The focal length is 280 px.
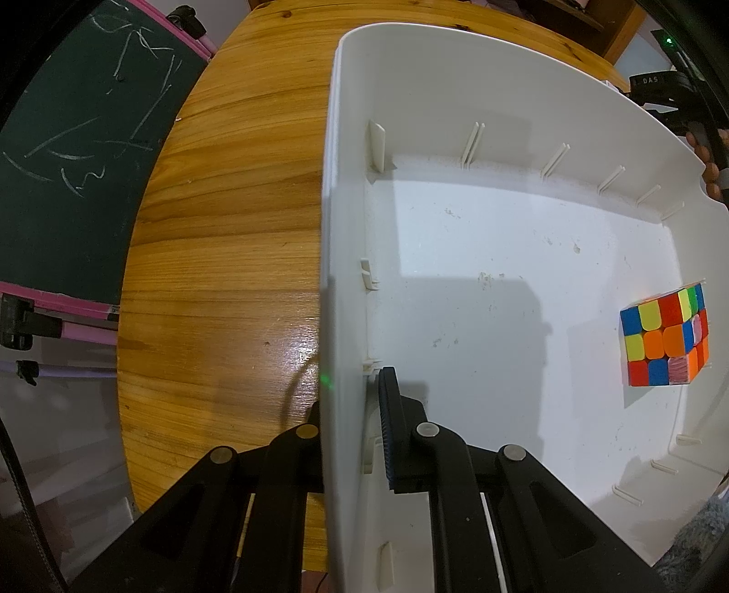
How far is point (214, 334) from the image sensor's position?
0.442 ft

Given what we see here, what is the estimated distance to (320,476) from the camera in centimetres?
6.2

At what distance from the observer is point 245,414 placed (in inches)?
5.03

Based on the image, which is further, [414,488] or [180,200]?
[180,200]

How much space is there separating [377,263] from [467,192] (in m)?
0.068

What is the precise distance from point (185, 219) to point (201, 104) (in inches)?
5.02

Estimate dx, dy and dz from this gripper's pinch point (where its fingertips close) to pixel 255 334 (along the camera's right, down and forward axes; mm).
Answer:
(-56, -20, 4)

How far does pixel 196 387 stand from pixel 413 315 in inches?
4.86

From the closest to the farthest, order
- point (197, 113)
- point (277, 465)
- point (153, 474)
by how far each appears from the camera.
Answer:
1. point (277, 465)
2. point (153, 474)
3. point (197, 113)

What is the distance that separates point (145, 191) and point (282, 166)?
0.391 feet

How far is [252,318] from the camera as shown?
136 millimetres

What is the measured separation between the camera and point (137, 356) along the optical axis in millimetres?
133

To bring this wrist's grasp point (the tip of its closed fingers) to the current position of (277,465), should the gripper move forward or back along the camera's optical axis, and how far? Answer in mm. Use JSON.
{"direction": "back", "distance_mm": 70}

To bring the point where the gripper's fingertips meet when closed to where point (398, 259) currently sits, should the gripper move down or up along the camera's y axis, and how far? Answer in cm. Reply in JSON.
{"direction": "up", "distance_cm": 5.7}

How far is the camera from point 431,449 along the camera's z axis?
0.069m

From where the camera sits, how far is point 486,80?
86 mm

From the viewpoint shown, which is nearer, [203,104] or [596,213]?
[596,213]

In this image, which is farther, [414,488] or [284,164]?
[284,164]

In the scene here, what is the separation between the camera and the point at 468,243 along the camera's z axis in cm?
13.9

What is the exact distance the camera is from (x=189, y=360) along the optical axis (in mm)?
132

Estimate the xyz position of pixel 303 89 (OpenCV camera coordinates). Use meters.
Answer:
(-0.048, -0.166, 0.165)

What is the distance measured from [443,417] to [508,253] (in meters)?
0.093

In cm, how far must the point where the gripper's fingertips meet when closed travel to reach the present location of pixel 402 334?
2.8

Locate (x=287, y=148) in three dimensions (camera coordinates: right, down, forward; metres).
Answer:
(-0.049, -0.099, 0.154)

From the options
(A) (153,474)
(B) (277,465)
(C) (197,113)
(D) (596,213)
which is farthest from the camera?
(C) (197,113)

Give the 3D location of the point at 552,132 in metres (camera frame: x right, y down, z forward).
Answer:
(0.105, -0.096, 0.108)

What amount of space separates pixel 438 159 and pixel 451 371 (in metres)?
0.119
